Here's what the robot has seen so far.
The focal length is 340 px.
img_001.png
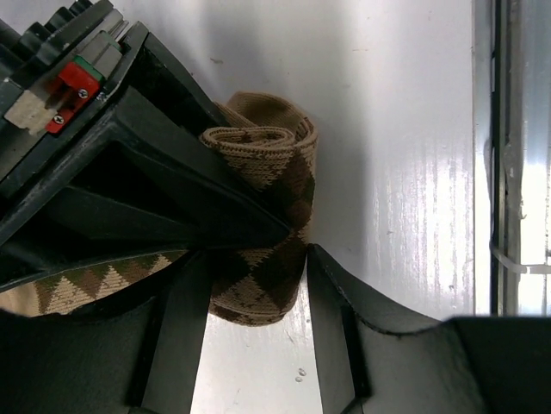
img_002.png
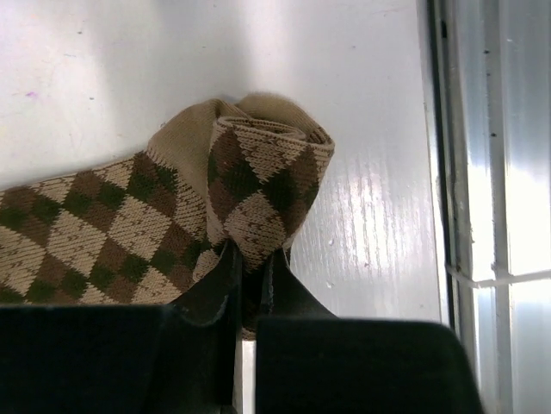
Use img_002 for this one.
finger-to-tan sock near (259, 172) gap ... 44 millimetres
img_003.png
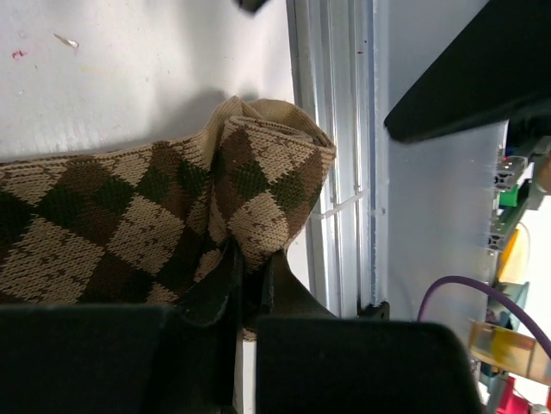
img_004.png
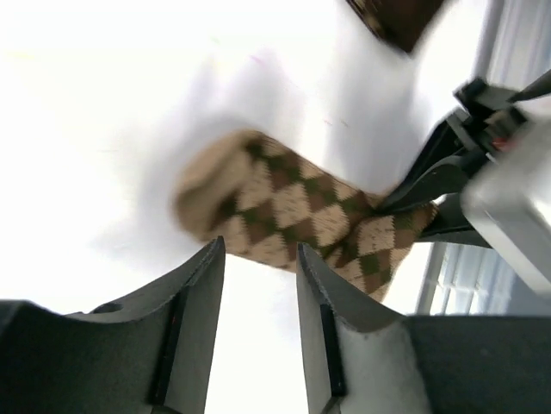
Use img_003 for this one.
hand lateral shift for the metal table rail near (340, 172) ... 50 millimetres right
